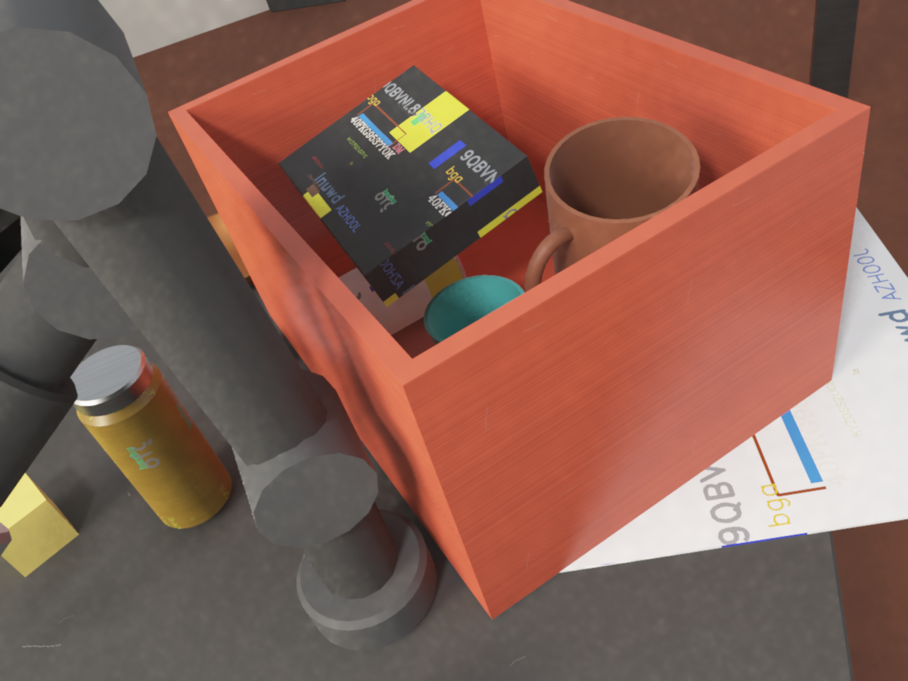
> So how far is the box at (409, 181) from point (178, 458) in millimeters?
257
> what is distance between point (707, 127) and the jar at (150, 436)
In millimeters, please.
431
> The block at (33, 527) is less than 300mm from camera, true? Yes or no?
No
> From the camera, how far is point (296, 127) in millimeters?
696
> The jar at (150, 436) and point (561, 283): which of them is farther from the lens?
jar at (150, 436)
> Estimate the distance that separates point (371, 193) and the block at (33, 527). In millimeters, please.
358
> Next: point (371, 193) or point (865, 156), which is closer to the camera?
point (371, 193)
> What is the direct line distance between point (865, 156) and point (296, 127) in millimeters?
1659
